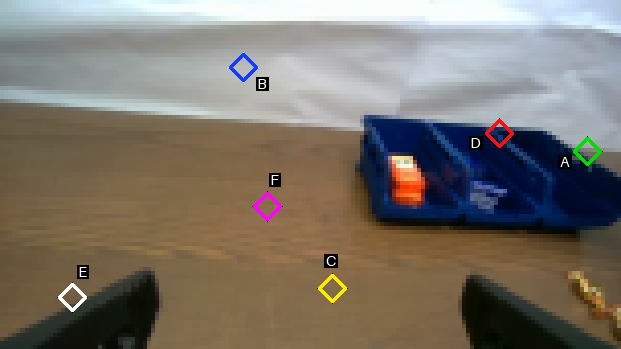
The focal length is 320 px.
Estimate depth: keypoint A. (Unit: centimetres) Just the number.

65.8

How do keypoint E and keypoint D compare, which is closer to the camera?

keypoint E

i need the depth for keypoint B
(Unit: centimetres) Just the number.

56.6

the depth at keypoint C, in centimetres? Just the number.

30.2

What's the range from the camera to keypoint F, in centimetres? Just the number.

40.0

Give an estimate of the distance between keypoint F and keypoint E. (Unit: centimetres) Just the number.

21.3

